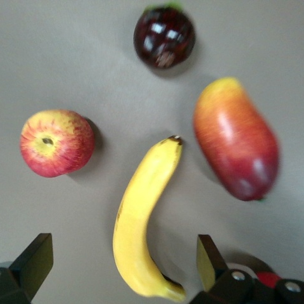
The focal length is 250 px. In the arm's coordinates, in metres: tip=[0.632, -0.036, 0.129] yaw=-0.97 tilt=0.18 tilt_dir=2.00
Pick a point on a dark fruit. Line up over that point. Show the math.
Dark fruit: pixel (163, 35)
Going straight down, the gripper lands at: (146, 208)
Error right in the image ≈ 0.022 m
Error up in the image ≈ 0.168 m
Image right, in the arm's axes = (cos(yaw), sin(yaw)) = (cos(-0.97), sin(-0.97)) = (0.565, -0.825)
Image up, in the arm's axes = (-sin(yaw), cos(yaw)) = (0.825, 0.565)
Move = error right × image right + error up × image up = 0.022 × (0.565, -0.825) + 0.168 × (0.825, 0.565) = (0.151, 0.077) m
Target = tip + move = (0.632, -0.036) + (0.151, 0.077) = (0.783, 0.041) m
Length of the move = √(0.151² + 0.077²) = 0.169 m
Lined up already (within 0.02 m)? 0.169 ≥ 0.02, so no
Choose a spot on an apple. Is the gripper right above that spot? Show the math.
Apple: pixel (57, 142)
Going straight down, the gripper lands at: (146, 208)
Error right in the image ≈ -0.084 m
Error up in the image ≈ 0.071 m
Image right, in the arm's axes = (cos(yaw), sin(yaw)) = (cos(-0.97), sin(-0.97)) = (0.565, -0.825)
Image up, in the arm's axes = (-sin(yaw), cos(yaw)) = (0.825, 0.565)
Move = error right × image right + error up × image up = -0.084 × (0.565, -0.825) + 0.071 × (0.825, 0.565) = (0.011, 0.109) m
Target = tip + move = (0.632, -0.036) + (0.011, 0.109) = (0.643, 0.073) m
Length of the move = √(0.011² + 0.109²) = 0.110 m
Lined up (within 0.02 m)? 0.110 ≥ 0.02, so no
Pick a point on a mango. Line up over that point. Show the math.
Mango: pixel (238, 156)
Going straight down, the gripper lands at: (146, 208)
Error right in the image ≈ 0.087 m
Error up in the image ≈ 0.056 m
Image right, in the arm's axes = (cos(yaw), sin(yaw)) = (cos(-0.97), sin(-0.97)) = (0.565, -0.825)
Image up, in the arm's axes = (-sin(yaw), cos(yaw)) = (0.825, 0.565)
Move = error right × image right + error up × image up = 0.087 × (0.565, -0.825) + 0.056 × (0.825, 0.565) = (0.095, -0.040) m
Target = tip + move = (0.632, -0.036) + (0.095, -0.040) = (0.727, -0.076) m
Length of the move = √(0.095² + (-0.040)²) = 0.103 m
Lined up already (within 0.02 m)? 0.103 ≥ 0.02, so no
